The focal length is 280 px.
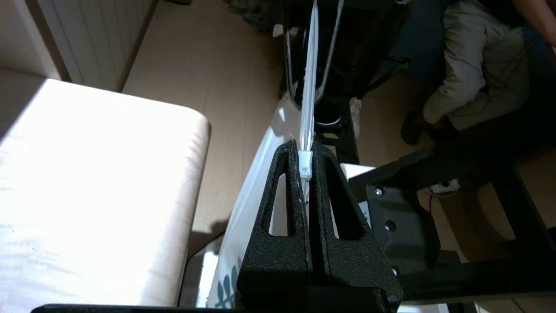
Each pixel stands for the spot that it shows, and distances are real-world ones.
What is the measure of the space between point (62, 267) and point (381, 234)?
283 mm

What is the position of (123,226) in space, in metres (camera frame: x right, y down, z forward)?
(-0.161, 0.066, 0.294)

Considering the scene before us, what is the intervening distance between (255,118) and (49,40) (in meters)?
1.09

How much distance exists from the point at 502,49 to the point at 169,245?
1.56 meters

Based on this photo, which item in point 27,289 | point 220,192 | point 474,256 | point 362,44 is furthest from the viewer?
point 474,256

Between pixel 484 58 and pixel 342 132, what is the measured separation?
1.16 meters

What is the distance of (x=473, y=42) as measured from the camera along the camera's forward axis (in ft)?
4.07

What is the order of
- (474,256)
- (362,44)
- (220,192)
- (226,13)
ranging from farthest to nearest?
1. (226,13)
2. (474,256)
3. (220,192)
4. (362,44)

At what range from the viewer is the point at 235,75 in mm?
1507

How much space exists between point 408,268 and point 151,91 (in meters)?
1.35

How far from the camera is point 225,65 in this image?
5.000 feet

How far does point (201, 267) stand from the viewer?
0.76 metres

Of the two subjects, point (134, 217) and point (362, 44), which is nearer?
point (134, 217)

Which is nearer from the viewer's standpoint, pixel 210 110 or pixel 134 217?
pixel 134 217

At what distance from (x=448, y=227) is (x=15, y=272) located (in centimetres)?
159.2

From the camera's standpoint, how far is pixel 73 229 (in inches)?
11.01

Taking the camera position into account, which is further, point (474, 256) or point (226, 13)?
point (226, 13)

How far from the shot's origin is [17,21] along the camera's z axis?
29.7 cm

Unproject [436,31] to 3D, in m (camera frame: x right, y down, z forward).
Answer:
(0.780, -0.643, 1.363)

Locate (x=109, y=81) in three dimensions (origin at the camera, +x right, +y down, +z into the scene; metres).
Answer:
(-0.684, -0.331, 1.144)

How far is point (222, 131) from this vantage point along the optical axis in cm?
130.0

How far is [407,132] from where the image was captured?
1600 mm

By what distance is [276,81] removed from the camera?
5.182ft
